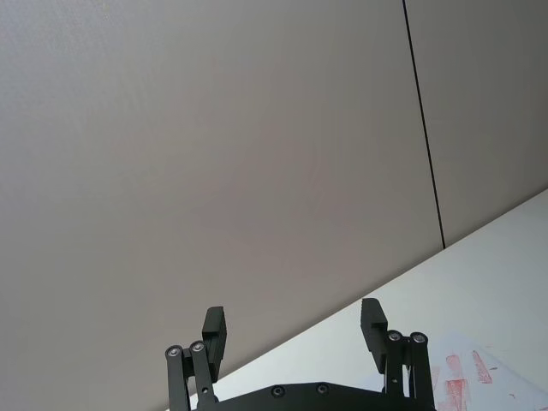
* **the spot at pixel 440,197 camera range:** 0.571 m
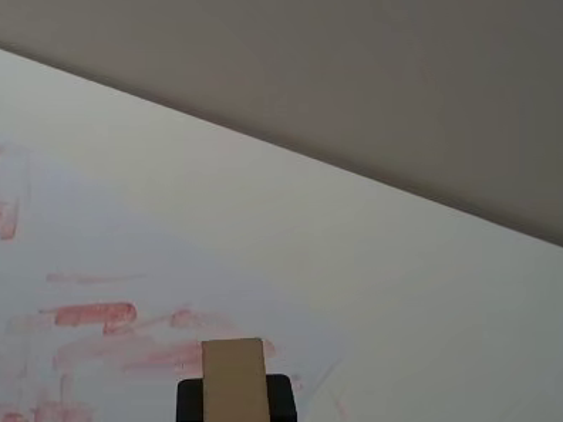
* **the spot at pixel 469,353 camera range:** 0.295 m
